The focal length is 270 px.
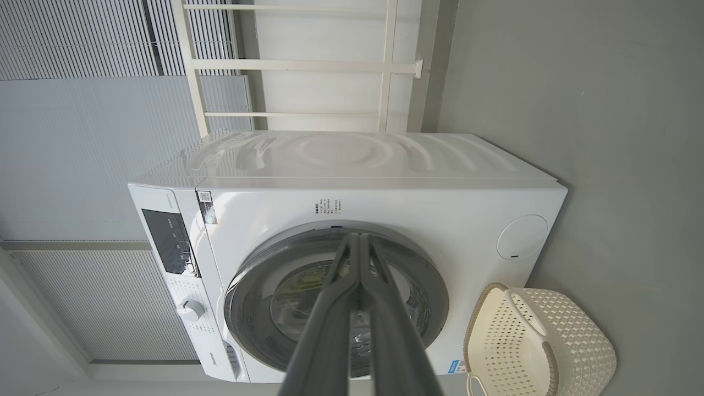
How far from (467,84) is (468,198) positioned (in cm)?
60.7

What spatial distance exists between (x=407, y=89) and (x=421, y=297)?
91.9cm

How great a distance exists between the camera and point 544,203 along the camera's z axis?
502mm

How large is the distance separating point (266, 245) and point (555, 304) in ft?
1.58

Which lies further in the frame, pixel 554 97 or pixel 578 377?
pixel 554 97

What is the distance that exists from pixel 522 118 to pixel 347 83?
2.356ft

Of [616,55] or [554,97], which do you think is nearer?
[616,55]

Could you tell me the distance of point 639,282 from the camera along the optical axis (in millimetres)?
383

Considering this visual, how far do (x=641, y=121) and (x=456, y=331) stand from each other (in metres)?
0.54

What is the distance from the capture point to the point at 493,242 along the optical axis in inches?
21.32

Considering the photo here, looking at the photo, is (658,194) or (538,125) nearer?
(658,194)

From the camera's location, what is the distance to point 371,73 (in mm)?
1124

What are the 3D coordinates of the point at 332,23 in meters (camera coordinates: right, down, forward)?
(-0.079, -0.665, 1.041)

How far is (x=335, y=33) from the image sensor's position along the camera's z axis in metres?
1.06

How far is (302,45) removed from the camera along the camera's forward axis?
3.484ft

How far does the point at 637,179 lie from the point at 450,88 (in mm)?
776

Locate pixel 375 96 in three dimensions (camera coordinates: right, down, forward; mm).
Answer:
(97, -431, 1175)

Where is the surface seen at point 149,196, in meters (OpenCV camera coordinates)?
(-0.336, 0.000, 0.442)

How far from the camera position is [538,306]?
1.395ft

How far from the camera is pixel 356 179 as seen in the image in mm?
485

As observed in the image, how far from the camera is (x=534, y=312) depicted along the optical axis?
1.364 feet
